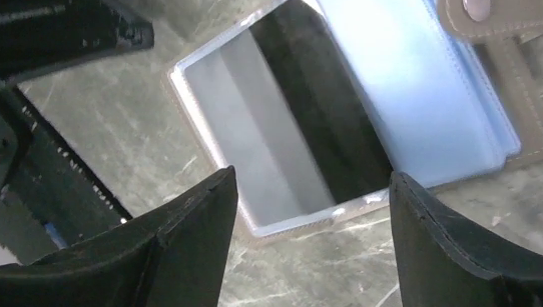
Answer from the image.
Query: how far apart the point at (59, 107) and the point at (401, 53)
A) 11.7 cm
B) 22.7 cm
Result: B
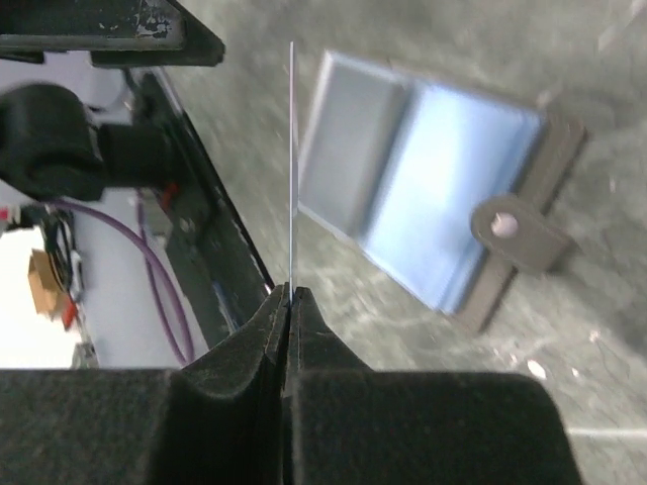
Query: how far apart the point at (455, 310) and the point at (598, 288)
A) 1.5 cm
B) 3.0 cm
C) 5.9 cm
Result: C
